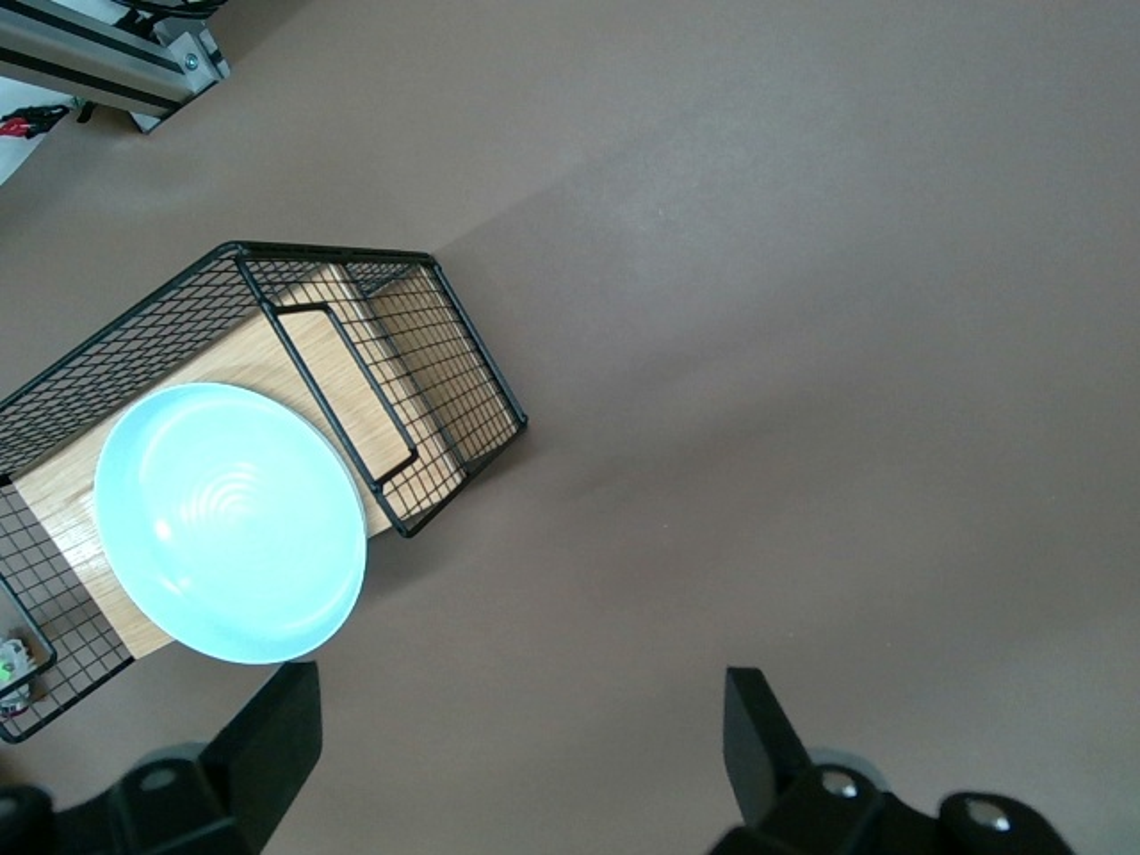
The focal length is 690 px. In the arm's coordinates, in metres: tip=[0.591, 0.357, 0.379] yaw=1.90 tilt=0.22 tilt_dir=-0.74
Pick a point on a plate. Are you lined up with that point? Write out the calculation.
Plate: at (227, 503)
Spot straight below the gripper: (652, 398)
Offset right in the image ~ -0.256 m
Offset up in the image ~ -0.044 m
Image right, in the arm's axes = (cos(yaw), sin(yaw)) = (cos(1.90), sin(1.90)) = (-0.323, 0.946)
Image up, in the arm's axes = (-sin(yaw), cos(yaw)) = (-0.946, -0.323)
Move = offset right * image right + offset up * image up = -0.256 * (-0.323, 0.946) + (-0.044) * (-0.946, -0.323) = (0.124, -0.228) m
Goal = tip + move = (0.591, 0.357) + (0.124, -0.228) = (0.715, 0.129) m
Distance to move = sqrt(0.124**2 + (-0.228)**2) = 0.260 m
Lined up (within 0.02 m)? 0.260 >= 0.02, so no
